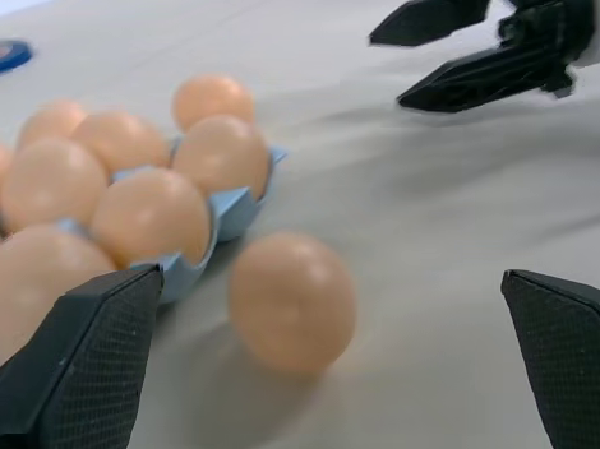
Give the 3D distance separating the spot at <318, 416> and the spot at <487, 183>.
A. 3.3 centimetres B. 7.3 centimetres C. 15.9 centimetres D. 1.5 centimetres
C. 15.9 centimetres
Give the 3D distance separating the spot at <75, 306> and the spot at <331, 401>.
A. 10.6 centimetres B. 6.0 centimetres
A. 10.6 centimetres
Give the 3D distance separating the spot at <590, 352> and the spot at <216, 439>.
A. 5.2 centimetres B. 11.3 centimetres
B. 11.3 centimetres
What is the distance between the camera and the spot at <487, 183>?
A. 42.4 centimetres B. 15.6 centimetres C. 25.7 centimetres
C. 25.7 centimetres
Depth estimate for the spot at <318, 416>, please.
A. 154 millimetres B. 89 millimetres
A. 154 millimetres
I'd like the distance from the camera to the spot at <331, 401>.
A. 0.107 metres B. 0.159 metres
B. 0.159 metres
